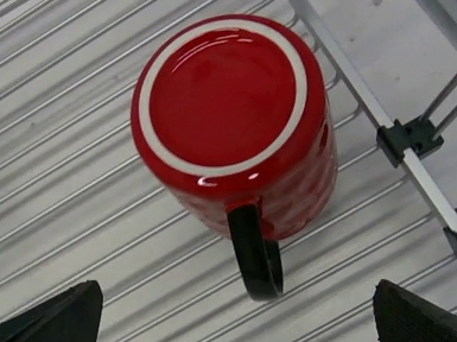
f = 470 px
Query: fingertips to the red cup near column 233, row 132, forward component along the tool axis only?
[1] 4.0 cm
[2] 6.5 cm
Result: 2
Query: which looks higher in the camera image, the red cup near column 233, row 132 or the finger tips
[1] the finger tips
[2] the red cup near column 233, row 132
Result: 2
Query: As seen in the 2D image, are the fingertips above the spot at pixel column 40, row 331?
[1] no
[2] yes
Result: 2
